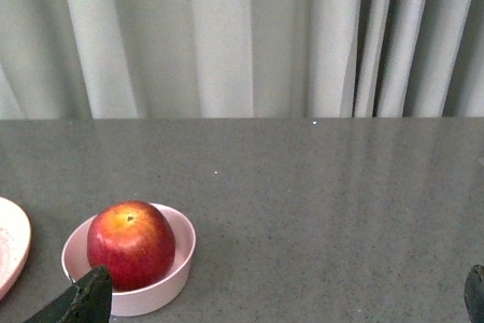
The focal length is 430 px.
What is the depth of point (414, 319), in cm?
37.0
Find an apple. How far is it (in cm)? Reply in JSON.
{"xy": [131, 240], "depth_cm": 35.6}
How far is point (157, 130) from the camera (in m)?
0.681
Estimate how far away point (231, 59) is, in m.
0.661
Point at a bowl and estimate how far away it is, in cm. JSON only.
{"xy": [143, 300], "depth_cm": 35.5}
